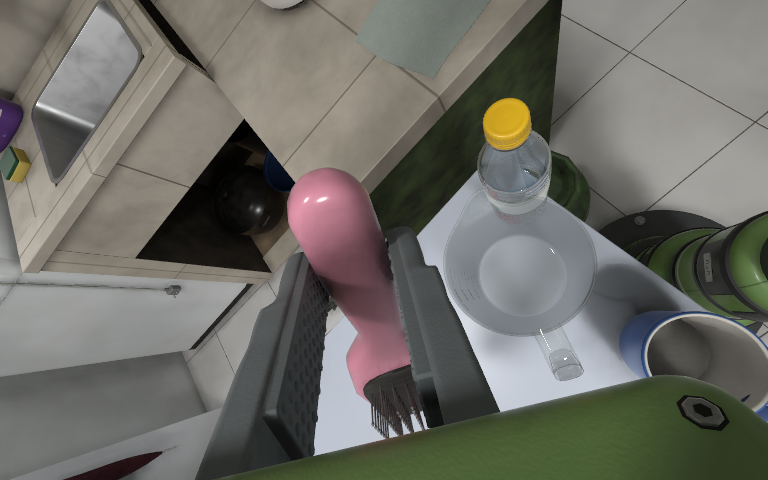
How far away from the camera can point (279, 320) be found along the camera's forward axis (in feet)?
0.303

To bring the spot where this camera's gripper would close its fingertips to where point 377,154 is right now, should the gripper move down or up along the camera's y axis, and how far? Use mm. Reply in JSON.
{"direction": "up", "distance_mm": 148}

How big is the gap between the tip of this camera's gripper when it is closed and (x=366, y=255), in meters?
0.034

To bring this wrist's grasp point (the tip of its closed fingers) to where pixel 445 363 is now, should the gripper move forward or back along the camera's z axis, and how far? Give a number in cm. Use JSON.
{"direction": "back", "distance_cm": 7.9}

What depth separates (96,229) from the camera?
2.812 ft

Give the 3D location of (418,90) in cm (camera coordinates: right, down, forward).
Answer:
(5.7, -24.8, 54.3)

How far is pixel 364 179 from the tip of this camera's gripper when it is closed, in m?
0.430

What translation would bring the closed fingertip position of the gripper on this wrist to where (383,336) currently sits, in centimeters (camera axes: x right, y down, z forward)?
(1.2, 4.3, 1.0)

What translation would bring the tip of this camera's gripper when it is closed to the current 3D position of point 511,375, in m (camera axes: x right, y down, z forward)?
(0.164, 0.158, 0.244)

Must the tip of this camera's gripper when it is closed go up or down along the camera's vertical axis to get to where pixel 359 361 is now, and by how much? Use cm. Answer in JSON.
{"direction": "down", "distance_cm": 6.2}

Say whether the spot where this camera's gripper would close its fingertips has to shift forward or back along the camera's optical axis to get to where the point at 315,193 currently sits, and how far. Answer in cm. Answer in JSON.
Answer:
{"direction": "back", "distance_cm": 5.3}

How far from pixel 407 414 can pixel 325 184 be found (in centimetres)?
19.7

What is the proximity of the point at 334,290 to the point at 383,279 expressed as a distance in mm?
19

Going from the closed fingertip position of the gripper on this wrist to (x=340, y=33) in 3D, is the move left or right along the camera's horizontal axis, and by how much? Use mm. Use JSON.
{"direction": "left", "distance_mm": 72}

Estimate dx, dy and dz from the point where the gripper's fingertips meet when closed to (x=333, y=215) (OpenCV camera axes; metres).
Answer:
(-0.002, -0.010, -0.050)

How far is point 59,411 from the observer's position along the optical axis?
3.844ft

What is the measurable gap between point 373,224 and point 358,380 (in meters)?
0.125

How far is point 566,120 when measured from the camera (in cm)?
111.6

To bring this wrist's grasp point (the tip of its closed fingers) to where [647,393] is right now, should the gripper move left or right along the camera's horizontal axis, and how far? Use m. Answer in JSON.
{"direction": "right", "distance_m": 0.046}

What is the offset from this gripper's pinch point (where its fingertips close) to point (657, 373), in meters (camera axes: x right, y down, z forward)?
(0.288, 0.132, 0.184)
